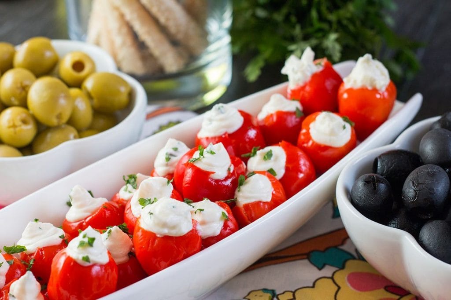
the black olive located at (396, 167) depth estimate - 38.8cm
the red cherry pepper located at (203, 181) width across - 2.8cm
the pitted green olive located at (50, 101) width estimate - 2.3cm
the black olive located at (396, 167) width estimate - 2.0cm
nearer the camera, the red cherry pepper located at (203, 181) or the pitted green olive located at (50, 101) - The red cherry pepper
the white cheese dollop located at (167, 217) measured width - 2.1cm
